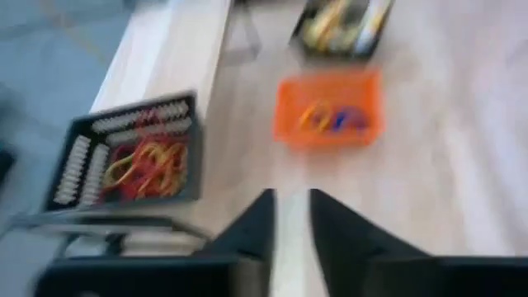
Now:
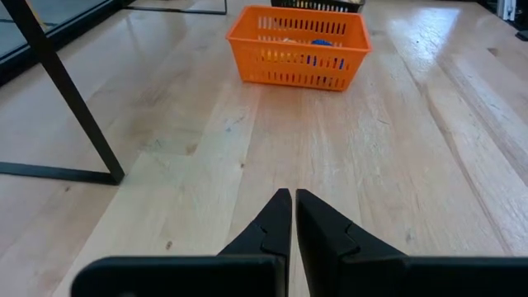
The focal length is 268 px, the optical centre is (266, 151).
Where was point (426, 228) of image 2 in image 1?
hidden
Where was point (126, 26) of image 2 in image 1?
hidden
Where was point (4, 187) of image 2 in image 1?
hidden
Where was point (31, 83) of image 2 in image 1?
hidden
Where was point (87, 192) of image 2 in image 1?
hidden
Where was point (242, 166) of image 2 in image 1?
hidden
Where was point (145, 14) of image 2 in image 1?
hidden
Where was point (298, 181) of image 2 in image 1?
hidden
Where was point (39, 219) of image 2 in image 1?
hidden
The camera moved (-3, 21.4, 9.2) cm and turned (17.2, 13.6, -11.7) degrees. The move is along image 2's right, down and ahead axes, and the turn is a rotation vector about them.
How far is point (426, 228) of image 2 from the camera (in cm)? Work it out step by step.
Same point in image 1: hidden, so can't triangulate
Depth ≈ 19.7 cm
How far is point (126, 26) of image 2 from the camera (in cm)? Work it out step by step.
Same point in image 1: hidden, so can't triangulate
Depth ≈ 46.3 cm
